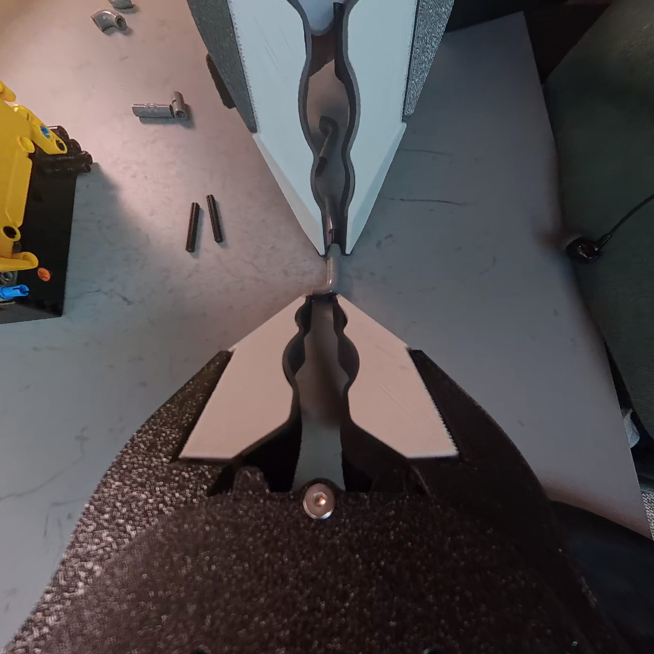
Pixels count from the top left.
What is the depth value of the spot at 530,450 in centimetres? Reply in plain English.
The camera sees the spot at 530,450 at a depth of 13.9 cm.

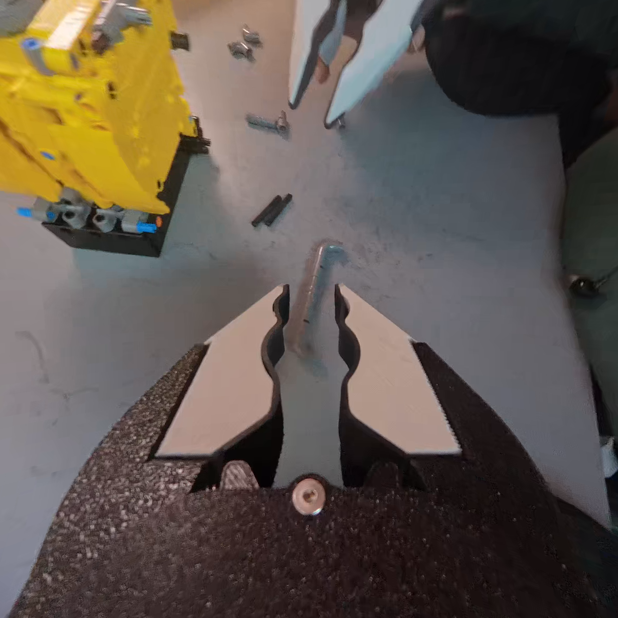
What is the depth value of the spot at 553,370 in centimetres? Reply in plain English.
The camera sees the spot at 553,370 at a depth of 18.2 cm.

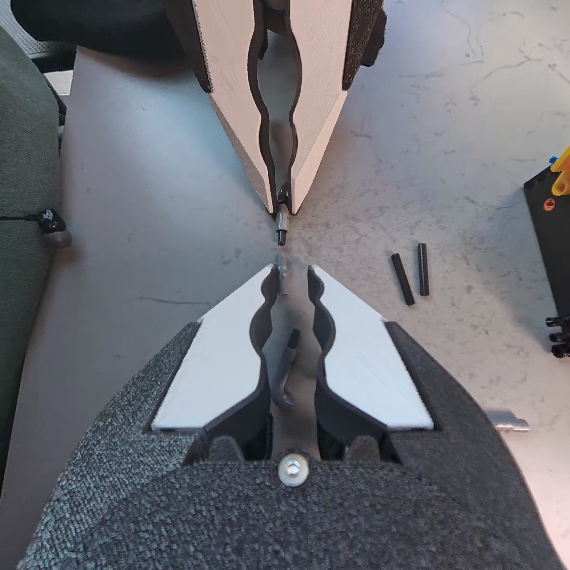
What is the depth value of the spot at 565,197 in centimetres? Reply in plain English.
The camera sees the spot at 565,197 at a depth of 13.7 cm.

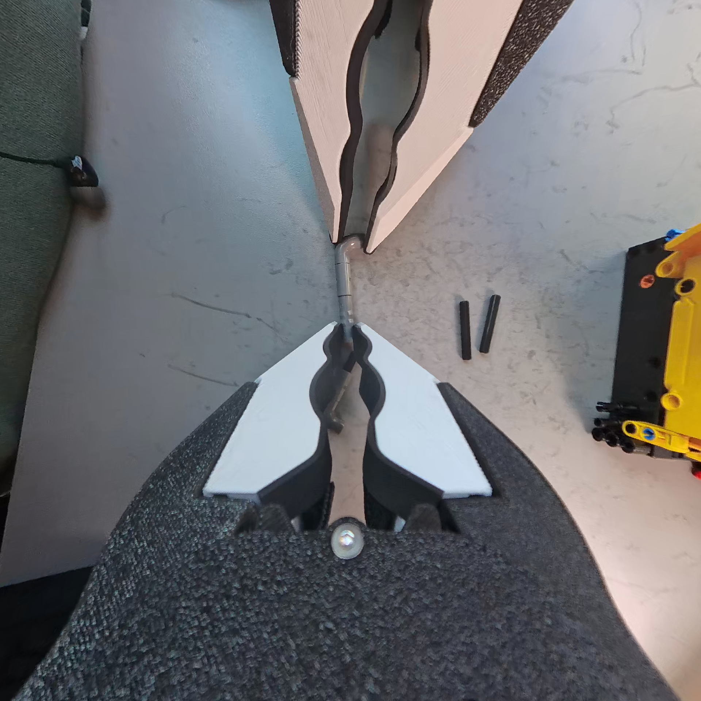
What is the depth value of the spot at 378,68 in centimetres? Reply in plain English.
The camera sees the spot at 378,68 at a depth of 15.3 cm.

